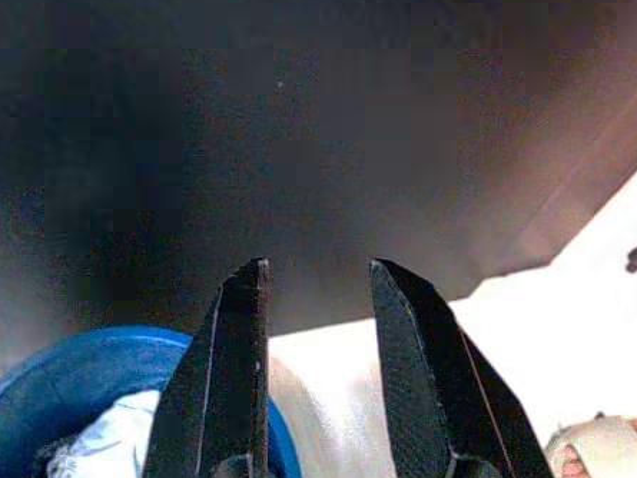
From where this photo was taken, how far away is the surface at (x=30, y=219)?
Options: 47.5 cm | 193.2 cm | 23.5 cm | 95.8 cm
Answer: 47.5 cm
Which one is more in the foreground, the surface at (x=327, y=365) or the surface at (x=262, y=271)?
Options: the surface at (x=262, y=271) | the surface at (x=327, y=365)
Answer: the surface at (x=262, y=271)
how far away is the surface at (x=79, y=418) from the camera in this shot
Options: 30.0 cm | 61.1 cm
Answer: 61.1 cm
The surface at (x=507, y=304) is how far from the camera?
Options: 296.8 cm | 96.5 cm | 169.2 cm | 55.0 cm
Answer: 96.5 cm
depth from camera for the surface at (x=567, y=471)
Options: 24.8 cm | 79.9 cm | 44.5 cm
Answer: 79.9 cm
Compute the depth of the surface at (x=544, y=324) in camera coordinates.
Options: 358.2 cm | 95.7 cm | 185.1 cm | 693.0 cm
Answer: 95.7 cm
